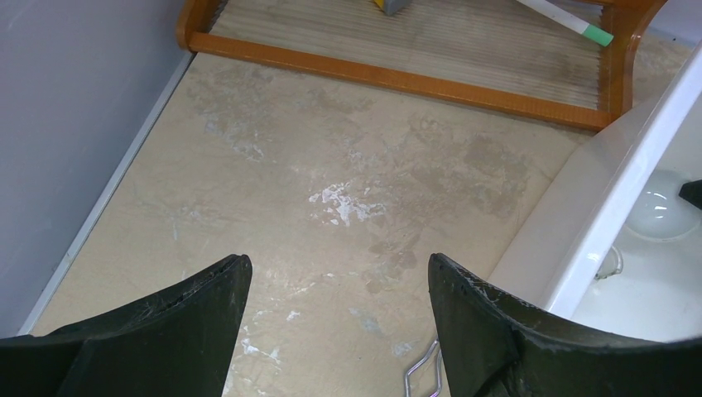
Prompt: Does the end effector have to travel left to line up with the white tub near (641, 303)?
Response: Nope

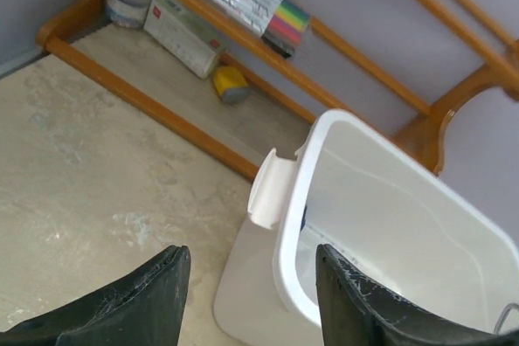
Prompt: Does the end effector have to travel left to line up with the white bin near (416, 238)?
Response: Nope

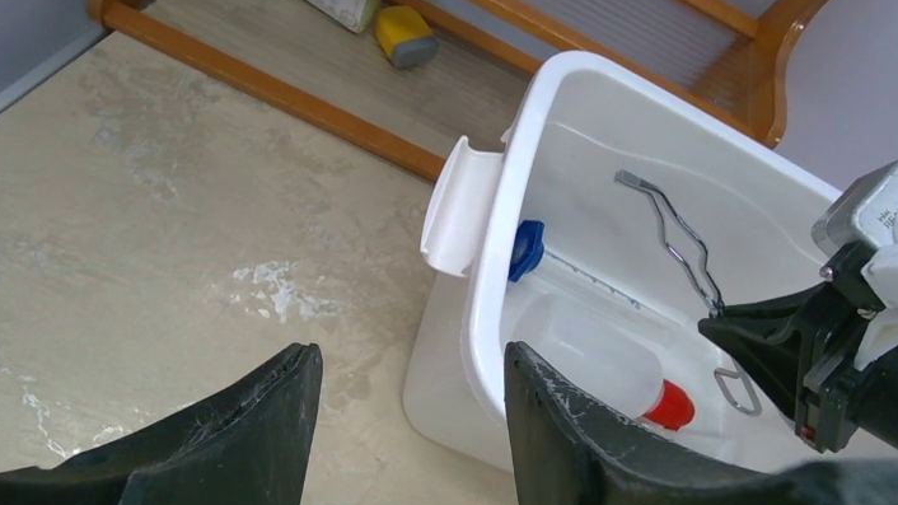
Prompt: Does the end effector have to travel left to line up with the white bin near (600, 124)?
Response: Nope

